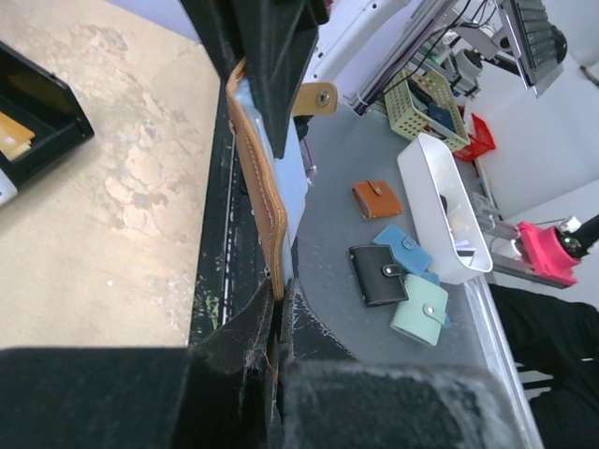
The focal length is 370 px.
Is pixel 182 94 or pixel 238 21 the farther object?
pixel 182 94

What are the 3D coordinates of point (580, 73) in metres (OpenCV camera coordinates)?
(1.871, -1.044, 2.436)

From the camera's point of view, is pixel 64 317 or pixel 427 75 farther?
pixel 427 75

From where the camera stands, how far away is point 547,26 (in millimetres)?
750

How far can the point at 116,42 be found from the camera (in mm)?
609

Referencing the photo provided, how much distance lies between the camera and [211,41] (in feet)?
0.54

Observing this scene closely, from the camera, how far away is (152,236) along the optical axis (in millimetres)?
470

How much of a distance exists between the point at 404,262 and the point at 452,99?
636mm

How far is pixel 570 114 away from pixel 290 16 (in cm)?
296.5

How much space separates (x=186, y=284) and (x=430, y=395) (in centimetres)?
46.3

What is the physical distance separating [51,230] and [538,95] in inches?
29.30

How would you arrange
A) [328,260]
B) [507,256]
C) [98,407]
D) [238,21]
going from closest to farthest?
1. [98,407]
2. [238,21]
3. [328,260]
4. [507,256]

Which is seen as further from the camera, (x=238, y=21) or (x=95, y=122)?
(x=95, y=122)

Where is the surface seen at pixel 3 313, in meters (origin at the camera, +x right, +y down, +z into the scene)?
(-0.294, 0.084, 0.352)

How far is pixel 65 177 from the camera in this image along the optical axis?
1.475ft

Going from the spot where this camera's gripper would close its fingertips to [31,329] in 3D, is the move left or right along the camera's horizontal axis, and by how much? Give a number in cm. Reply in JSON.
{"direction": "left", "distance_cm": 26.2}

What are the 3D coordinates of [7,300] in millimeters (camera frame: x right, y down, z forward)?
(-295, 73, 358)

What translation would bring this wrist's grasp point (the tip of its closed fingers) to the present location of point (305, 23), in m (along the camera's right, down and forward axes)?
(0.009, -0.136, 0.049)

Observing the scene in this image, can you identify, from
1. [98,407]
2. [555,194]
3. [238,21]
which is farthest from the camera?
[555,194]

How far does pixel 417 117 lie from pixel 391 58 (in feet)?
0.51

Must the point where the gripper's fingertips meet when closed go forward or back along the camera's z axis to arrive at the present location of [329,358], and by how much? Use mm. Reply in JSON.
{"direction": "back", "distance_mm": 115}

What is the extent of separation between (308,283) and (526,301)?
2.752 feet

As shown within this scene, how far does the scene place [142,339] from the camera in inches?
15.90

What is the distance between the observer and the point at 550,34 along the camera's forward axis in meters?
0.78

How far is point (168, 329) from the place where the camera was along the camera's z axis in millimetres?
424

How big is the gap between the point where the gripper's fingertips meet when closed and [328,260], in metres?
0.45

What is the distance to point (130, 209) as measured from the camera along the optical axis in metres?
0.47
